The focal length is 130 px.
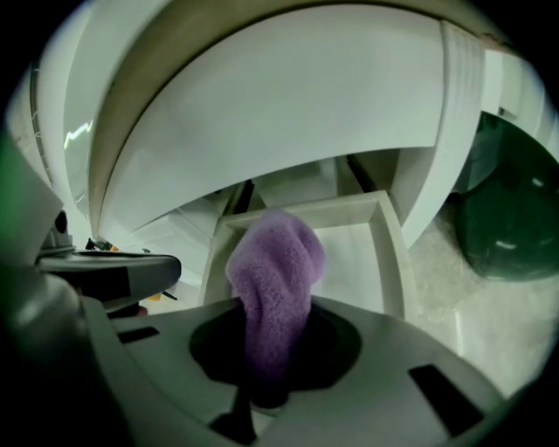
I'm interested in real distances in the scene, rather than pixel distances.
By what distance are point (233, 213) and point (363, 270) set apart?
25.8 cm

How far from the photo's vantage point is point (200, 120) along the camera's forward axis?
0.207ft

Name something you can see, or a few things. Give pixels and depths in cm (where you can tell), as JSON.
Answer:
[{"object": "open drawer", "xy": [392, 263], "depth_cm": 11.1}, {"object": "purple cloth", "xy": [275, 263]}]

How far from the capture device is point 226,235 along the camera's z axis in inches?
8.37

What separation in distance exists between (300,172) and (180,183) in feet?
1.813

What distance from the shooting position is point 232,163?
90 millimetres

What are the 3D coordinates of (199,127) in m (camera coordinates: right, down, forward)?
(-0.054, -0.064, 0.067)

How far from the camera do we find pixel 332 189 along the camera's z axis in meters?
0.634

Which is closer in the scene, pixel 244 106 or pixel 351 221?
pixel 244 106

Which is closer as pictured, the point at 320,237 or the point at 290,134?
the point at 290,134

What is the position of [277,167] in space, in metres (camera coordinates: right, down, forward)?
(-0.003, -0.042, 0.092)

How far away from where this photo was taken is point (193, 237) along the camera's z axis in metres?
0.187

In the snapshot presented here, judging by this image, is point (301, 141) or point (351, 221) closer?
point (301, 141)

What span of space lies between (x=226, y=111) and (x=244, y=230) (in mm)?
180

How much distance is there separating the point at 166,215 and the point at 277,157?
17.1 cm

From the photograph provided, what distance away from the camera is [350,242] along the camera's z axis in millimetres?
179

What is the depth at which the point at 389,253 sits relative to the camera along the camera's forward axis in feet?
0.386

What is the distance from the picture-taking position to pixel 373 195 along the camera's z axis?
140 millimetres
